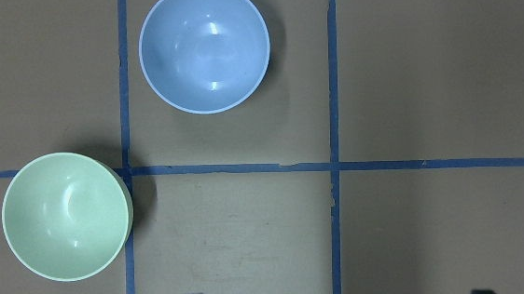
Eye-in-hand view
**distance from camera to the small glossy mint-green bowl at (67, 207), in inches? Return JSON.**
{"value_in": 19.7}

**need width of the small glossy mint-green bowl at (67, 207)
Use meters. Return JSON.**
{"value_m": 0.134}

